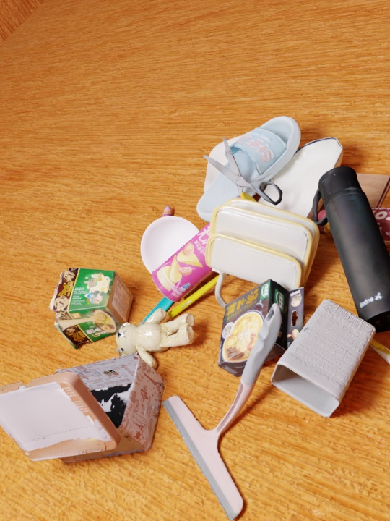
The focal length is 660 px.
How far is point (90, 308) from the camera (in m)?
1.126
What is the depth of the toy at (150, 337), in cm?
107.2
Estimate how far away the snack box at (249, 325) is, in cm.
97.1
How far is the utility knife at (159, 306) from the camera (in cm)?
114.7
